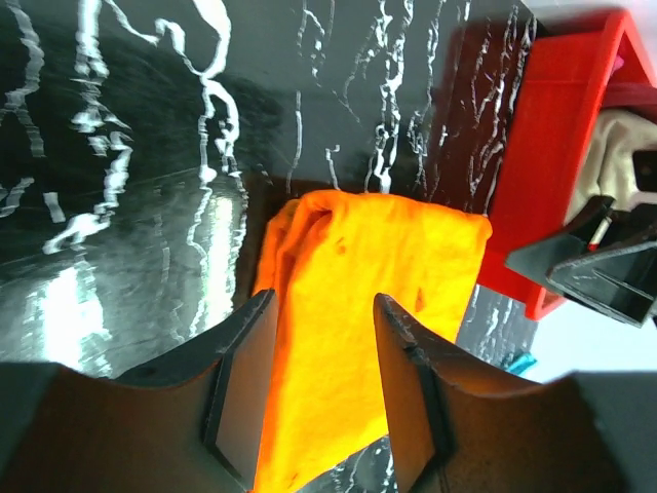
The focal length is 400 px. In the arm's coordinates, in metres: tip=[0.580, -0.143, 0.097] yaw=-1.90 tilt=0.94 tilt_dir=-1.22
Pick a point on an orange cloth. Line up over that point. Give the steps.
Orange cloth: at (339, 249)
Where the gripper would land: (212, 252)
Error right in the image ~ 0.059 m
Error up in the image ~ -0.005 m
Image right, in the arm's axes = (cos(yaw), sin(yaw)) = (cos(-1.90), sin(-1.90)) = (-0.323, -0.946)
Image up, in the arm's axes = (-sin(yaw), cos(yaw)) = (0.946, -0.323)
Move = error right * image right + error up * image up = 0.059 * (-0.323, -0.946) + (-0.005) * (0.946, -0.323) = (-0.024, -0.054) m
New position = tip + move = (0.580, -0.143) + (-0.024, -0.054) = (0.556, -0.197) m
Distance to move = sqrt((-0.024)**2 + (-0.054)**2) = 0.059 m
Lined up before the move (within 0.02 m)? 0.059 >= 0.02, so no
